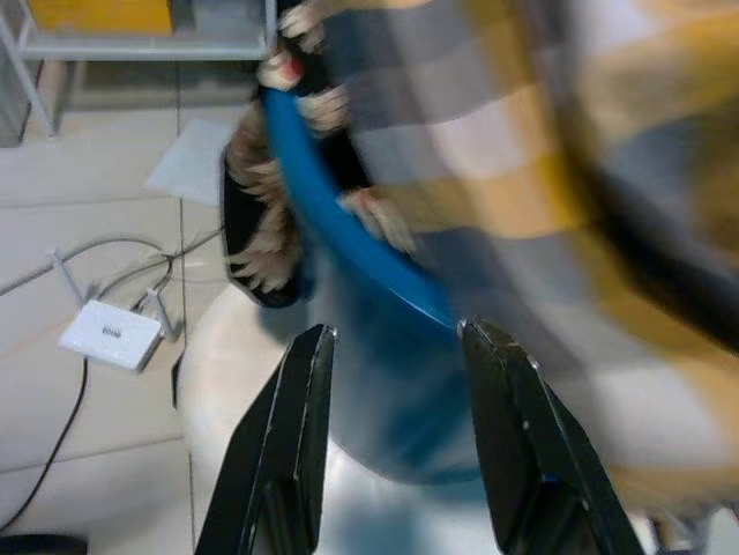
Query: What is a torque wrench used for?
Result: It tightens a nut or bolt to a specific torque.
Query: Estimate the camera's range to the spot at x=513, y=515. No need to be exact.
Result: Somewhere near 3 in.
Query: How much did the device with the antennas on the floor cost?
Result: Can't tell from the photo.
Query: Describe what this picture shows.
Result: Two dark gripper fingers point toward a curved blue object above a round white surface, with a checked cloth on the right and a small white device with antennas and cables on the tiled floor to the left.
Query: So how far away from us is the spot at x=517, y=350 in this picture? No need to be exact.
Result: 4 in.
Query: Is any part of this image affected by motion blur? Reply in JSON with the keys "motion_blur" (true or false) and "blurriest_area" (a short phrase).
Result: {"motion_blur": true, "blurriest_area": "right side"}
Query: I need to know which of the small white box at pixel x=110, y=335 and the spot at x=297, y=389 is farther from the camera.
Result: That's the small white box at pixel x=110, y=335.
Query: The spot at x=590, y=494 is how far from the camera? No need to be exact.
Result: I'd say 3 in.
